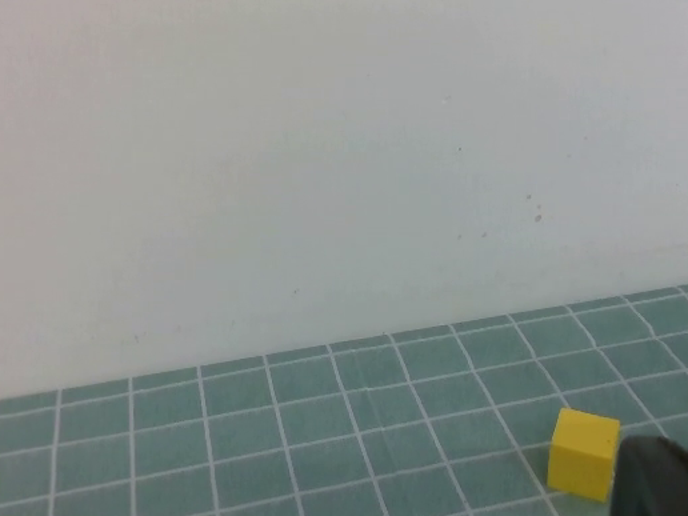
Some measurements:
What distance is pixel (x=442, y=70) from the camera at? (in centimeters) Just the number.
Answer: 58.3
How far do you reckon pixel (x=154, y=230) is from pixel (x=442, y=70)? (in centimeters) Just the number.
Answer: 23.7
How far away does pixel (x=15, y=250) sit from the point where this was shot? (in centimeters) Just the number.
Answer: 58.1
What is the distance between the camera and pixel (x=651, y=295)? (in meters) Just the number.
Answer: 0.734
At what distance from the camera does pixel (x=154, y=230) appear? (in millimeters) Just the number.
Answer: 597
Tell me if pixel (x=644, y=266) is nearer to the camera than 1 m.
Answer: Yes
